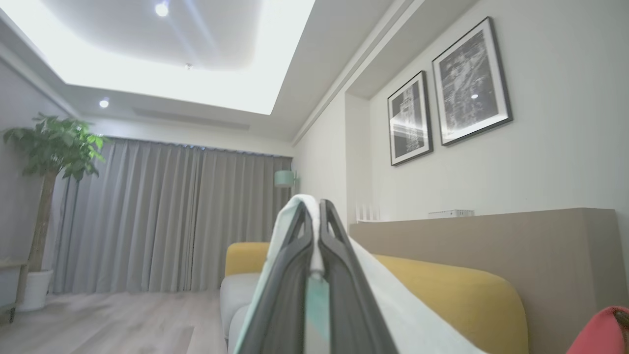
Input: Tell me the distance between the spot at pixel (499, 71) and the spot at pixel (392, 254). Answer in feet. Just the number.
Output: 3.8
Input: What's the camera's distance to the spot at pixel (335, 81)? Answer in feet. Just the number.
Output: 8.2
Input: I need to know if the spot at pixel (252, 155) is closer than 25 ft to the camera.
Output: Yes.
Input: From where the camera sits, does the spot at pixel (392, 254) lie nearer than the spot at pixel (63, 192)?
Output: Yes.
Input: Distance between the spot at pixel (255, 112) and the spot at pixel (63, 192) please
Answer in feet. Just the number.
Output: 8.7
